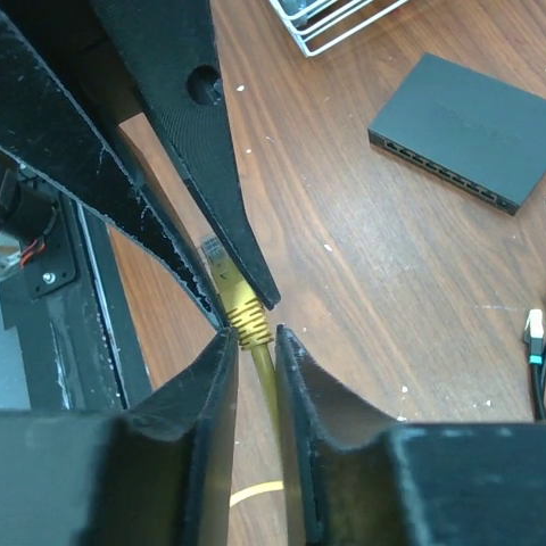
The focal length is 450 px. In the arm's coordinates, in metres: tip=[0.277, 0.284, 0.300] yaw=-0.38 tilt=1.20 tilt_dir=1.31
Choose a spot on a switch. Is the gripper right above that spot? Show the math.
Switch: pixel (473, 126)
Spot straight below the gripper: (256, 333)
Gap right in the picture ≈ 0.131 m
Gap up in the picture ≈ 0.231 m
Picture right, in the arm's axes = (cos(yaw), sin(yaw)) = (cos(-0.38), sin(-0.38)) = (0.929, -0.371)
Picture up, in the arm's axes = (-sin(yaw), cos(yaw)) = (0.371, 0.929)
Move = gap right · picture right + gap up · picture up = 0.131 · (0.929, -0.371) + 0.231 · (0.371, 0.929) = (0.207, 0.166) m
New position = tip + move = (0.277, 0.284) + (0.207, 0.166) = (0.484, 0.450) m
Distance to move = √(0.207² + 0.166²) = 0.265 m
Lined up (within 0.02 m)? 0.265 ≥ 0.02, so no
